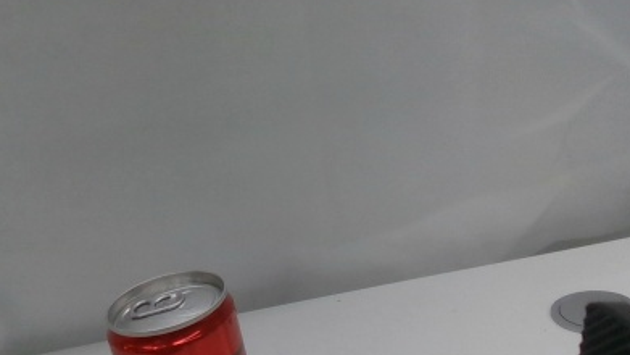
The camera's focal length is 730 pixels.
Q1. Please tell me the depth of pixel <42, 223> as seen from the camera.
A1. 587 millimetres

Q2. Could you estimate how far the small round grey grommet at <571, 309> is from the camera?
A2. 544 millimetres

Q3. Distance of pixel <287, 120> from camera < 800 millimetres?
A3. yes

